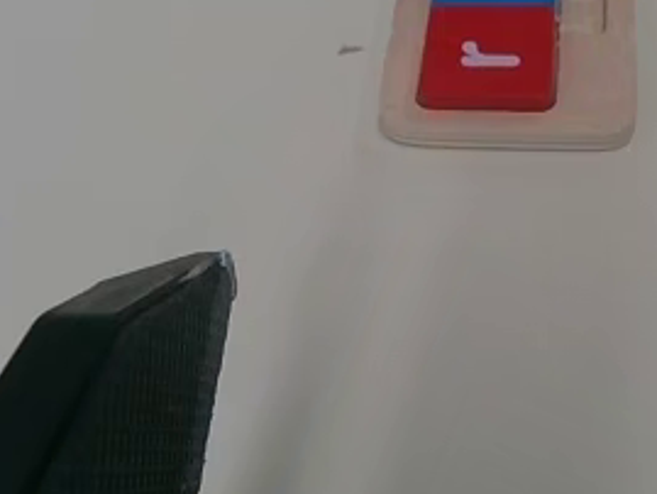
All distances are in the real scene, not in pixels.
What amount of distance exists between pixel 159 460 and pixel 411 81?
168 mm

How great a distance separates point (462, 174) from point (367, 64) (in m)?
0.04

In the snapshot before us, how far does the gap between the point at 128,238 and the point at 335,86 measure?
0.202 ft

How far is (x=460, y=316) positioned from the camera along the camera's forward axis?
20.2 centimetres

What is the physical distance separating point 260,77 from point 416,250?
6.7 cm

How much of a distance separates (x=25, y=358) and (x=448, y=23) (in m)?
0.19

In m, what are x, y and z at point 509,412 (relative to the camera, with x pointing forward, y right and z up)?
(0.188, 0.035, -0.032)

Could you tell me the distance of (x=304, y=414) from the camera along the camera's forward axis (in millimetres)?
197

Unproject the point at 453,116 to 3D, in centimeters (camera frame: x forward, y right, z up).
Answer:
(23.0, 3.0, 3.1)

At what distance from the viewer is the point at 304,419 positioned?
196mm

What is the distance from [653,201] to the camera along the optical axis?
20.6cm

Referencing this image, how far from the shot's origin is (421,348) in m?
0.20

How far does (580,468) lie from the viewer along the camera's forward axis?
0.587 feet

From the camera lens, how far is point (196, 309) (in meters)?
0.10

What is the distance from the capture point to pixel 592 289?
0.20 m

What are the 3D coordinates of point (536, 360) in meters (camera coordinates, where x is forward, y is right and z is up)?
(0.193, 0.042, -0.023)

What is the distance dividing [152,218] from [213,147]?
2.2cm

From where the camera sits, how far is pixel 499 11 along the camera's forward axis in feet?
0.80
